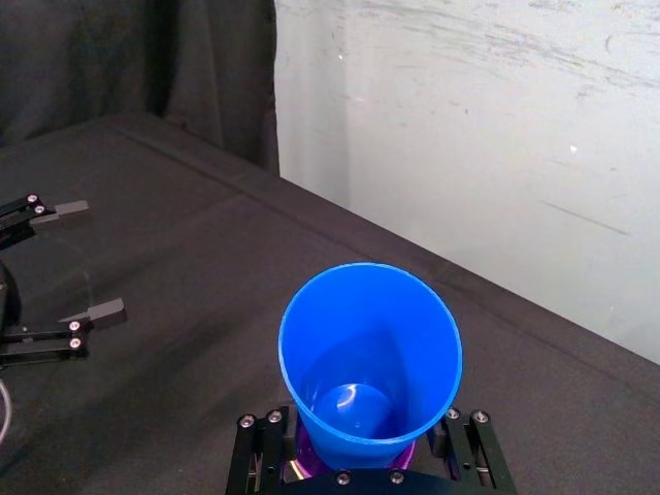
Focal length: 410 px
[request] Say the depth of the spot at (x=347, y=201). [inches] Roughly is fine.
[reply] 35 inches.
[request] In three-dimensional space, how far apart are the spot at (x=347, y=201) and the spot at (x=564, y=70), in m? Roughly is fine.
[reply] 0.47 metres.
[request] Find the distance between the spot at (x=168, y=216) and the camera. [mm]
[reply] 466 millimetres.
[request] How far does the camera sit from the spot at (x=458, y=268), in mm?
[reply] 415 millimetres.
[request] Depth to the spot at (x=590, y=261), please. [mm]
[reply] 595 millimetres.
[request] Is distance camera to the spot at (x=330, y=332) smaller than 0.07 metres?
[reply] No.
